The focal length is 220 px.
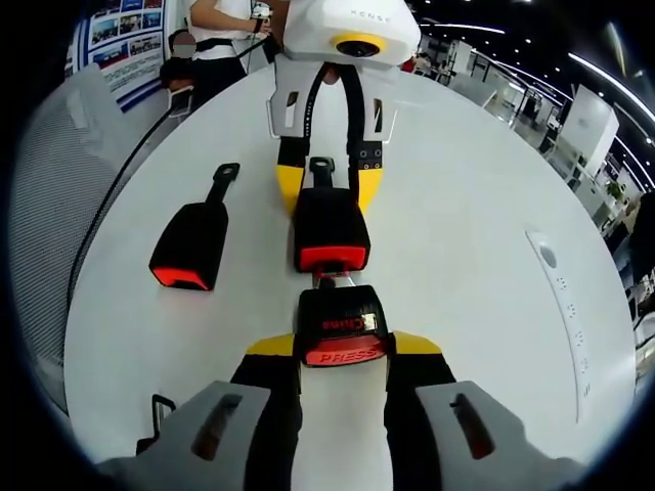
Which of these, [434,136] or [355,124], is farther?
[434,136]

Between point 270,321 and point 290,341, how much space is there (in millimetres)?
40

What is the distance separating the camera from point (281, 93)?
0.385 feet

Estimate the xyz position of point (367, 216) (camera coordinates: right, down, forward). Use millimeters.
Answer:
(29, -25, 193)

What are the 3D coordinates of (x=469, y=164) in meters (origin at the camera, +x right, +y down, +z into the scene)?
(0.221, -0.132, 0.294)

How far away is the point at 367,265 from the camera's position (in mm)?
162

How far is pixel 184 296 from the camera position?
0.13m

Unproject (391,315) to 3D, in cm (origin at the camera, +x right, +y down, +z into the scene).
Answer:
(3.8, 4.9, 13.9)

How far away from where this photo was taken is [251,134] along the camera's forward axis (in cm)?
27.9

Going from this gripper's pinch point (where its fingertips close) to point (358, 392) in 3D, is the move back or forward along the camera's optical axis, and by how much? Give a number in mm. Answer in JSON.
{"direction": "back", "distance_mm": 19}

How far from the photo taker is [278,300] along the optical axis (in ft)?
0.45

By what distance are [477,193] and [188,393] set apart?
0.36 metres

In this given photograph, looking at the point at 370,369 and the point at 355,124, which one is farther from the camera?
the point at 355,124

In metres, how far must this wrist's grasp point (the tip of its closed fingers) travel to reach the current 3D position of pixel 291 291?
0.05

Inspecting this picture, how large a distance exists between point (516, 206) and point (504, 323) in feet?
0.71

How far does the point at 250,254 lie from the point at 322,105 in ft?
1.20

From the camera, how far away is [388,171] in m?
0.24

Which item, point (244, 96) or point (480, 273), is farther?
point (244, 96)

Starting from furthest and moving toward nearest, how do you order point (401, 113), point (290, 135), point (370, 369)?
1. point (401, 113)
2. point (290, 135)
3. point (370, 369)

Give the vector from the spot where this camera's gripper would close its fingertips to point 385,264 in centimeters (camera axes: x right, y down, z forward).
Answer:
(3.4, -4.6, 3.8)

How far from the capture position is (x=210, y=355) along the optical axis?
0.354 feet

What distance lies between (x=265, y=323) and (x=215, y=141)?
0.28m

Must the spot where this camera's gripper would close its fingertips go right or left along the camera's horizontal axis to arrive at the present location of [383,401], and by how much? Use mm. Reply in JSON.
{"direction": "right", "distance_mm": 25}

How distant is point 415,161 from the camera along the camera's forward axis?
26.7cm

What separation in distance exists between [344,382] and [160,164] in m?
0.36

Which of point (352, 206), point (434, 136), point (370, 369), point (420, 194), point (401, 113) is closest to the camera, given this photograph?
point (370, 369)

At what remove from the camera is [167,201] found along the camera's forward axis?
186 millimetres
